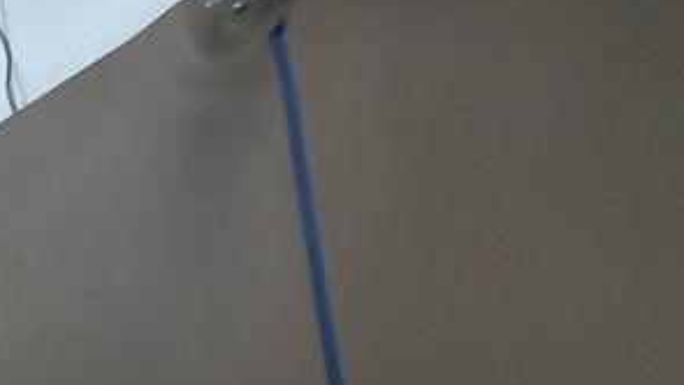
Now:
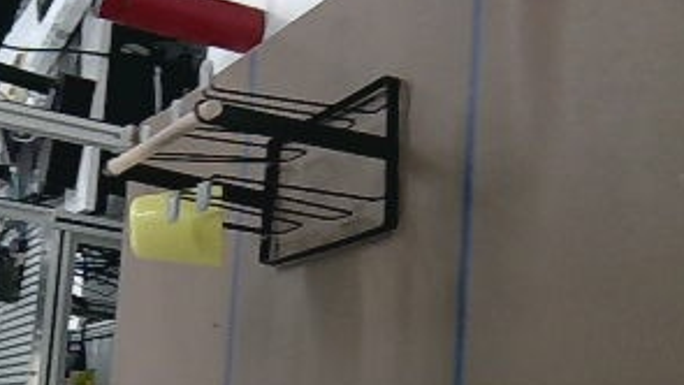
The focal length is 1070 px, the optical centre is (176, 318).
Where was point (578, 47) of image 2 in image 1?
[11, 325]
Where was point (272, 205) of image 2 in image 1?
out of view
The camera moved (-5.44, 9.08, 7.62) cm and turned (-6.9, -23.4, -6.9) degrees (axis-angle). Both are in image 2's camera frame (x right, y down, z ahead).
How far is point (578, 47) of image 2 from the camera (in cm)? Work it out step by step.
Same point in image 1: (11, 325)
Lens distortion: small
Corrected for the turn = (11, 325) rotated by (6.9, 23.4, 6.9) degrees = (464, 200)
Parallax in y = 200 - 47 = 153 px
Pixels from centre = 200 - 318 = -118 px
Depth = (focal length × move down - pixels from centre × move ahead) / parallax = (1070 × 9.08 - (-118) × 7.62) / 153 = (9715.6 - (-899.16)) / 153 = 10614.76 / 153 = 69.4 cm
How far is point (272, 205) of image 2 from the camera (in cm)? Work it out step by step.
Same point in image 1: out of view, so can't triangulate
Depth ≈ 103.4 cm
